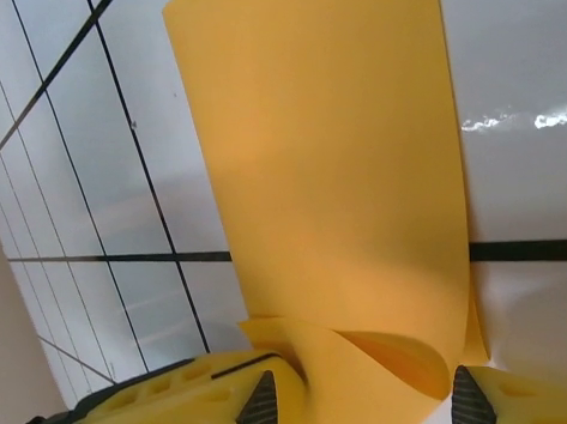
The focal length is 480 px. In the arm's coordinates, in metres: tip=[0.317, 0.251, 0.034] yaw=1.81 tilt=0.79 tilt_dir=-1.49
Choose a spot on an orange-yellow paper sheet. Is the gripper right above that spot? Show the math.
Orange-yellow paper sheet: pixel (308, 42)
Going straight down, the gripper lands at: (433, 343)
Gap right in the picture ≈ -0.035 m
Gap up in the picture ≈ 0.065 m
Picture right, in the arm's axes = (cos(yaw), sin(yaw)) = (cos(1.81), sin(1.81)) = (-0.237, 0.972)
Picture up, in the arm's axes = (-sin(yaw), cos(yaw)) = (-0.972, -0.237)
Move = gap right × picture right + gap up × picture up = -0.035 × (-0.237, 0.972) + 0.065 × (-0.972, -0.237) = (-0.055, -0.049) m
Goal = tip + move = (0.317, 0.251) + (-0.055, -0.049) = (0.262, 0.202) m
Length of the move = √((-0.055)² + (-0.049)²) = 0.074 m
Lined up (within 0.02 m)? 0.074 ≥ 0.02, so no
